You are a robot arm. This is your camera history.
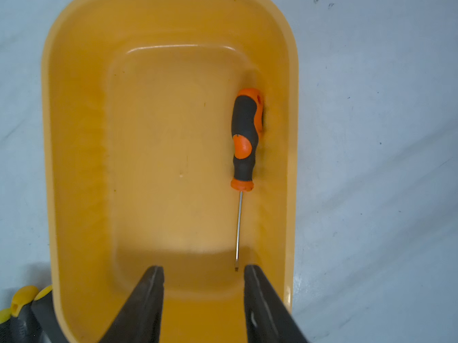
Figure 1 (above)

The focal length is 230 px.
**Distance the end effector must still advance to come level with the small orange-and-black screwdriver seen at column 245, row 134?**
9.9 centimetres

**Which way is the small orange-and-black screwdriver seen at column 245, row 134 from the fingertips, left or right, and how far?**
right: 3.0 centimetres

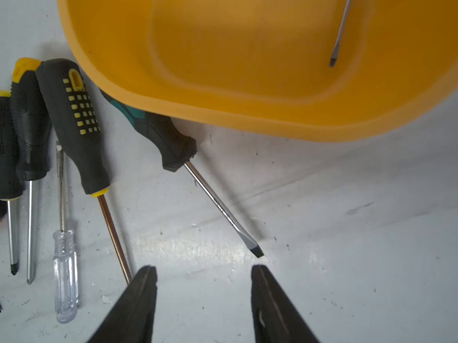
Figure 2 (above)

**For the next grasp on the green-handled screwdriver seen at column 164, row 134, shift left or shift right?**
left

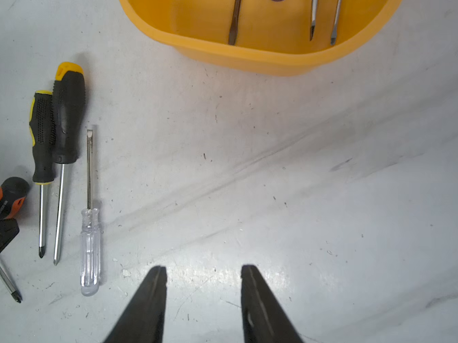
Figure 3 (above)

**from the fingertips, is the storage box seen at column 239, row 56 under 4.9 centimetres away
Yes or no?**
no

